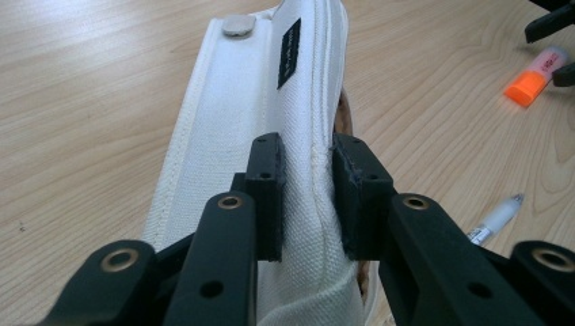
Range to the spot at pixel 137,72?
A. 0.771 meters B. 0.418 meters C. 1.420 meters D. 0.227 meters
D
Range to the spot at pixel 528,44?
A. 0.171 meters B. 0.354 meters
B
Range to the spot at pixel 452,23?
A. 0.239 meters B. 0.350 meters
B
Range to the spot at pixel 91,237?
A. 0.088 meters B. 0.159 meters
B
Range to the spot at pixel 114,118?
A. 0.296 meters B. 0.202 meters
B
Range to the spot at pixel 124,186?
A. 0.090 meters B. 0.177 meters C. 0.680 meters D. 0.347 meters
B
